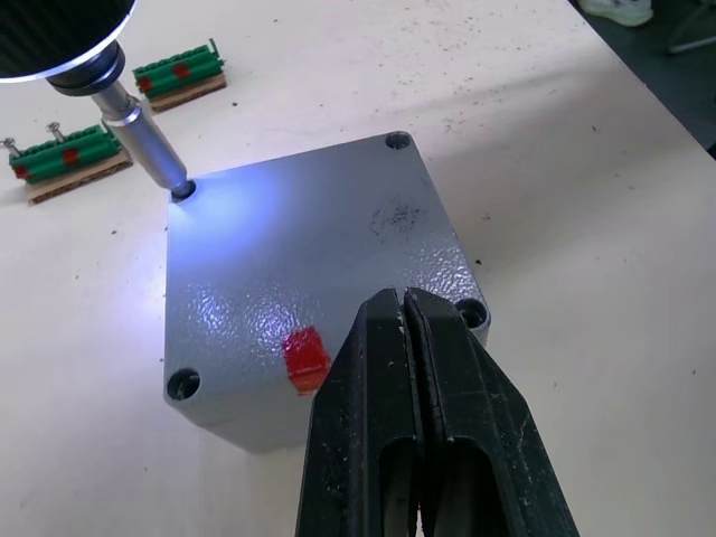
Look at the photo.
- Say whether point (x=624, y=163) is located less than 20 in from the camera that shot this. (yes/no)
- Yes
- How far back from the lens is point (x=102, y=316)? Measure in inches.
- That's 6.8 in.
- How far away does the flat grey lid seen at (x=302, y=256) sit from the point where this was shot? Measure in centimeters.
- I'd estimate 11.6 cm.
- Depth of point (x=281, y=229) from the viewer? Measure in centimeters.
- It's about 12.2 cm away.
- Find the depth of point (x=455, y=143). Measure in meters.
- It's 0.212 m away.
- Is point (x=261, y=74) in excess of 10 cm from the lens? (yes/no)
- Yes
